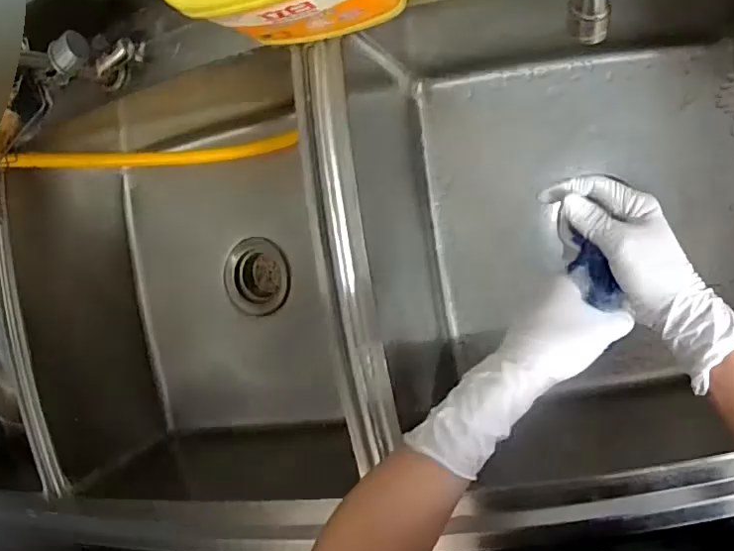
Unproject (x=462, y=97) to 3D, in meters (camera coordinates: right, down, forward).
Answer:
(0.117, -0.232, 0.769)

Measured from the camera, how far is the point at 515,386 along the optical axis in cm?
38.1

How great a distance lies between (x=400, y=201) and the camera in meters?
0.741

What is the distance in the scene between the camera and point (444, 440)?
381 mm

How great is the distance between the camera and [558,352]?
1.293ft

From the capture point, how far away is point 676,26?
633mm

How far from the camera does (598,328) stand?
40.4 cm

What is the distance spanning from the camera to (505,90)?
0.758 m

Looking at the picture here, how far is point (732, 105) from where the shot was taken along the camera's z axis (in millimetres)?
660

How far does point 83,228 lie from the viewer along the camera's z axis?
862 millimetres
